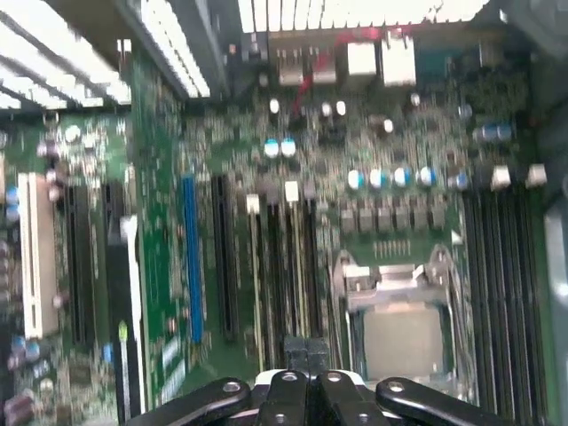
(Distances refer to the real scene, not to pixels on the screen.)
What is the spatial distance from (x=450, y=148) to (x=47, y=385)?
0.881 feet

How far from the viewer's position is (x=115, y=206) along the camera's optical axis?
0.645ft

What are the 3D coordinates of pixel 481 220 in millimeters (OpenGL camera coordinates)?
(116, -1, -204)

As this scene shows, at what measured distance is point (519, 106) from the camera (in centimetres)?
20.6

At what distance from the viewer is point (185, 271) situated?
18.2 cm

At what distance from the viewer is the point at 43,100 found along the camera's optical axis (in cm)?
18.6

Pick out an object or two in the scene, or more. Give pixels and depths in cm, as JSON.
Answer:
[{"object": "CPU socket", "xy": [399, 331], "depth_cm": 19.5}]

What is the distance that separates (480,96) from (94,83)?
214 millimetres

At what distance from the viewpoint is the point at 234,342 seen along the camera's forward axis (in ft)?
0.657

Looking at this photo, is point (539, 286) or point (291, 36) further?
point (539, 286)

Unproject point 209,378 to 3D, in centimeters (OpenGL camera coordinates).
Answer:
(-4.1, -9.1, -19.9)

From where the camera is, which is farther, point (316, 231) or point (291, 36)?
point (316, 231)

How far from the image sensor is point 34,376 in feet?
0.645

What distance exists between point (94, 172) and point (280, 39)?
0.127 meters

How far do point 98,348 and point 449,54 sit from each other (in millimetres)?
259

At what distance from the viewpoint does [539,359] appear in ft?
0.656

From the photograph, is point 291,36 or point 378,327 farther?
point 378,327

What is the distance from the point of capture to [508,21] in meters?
0.168
